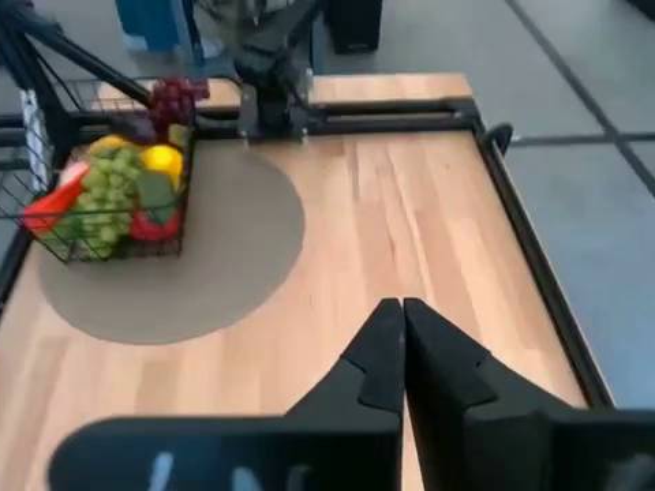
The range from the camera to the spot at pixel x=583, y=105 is 2.30 meters.
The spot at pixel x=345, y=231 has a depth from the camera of 0.67 meters.
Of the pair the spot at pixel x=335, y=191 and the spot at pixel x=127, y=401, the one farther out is the spot at pixel x=335, y=191.
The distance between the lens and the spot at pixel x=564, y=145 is 2.09 meters.
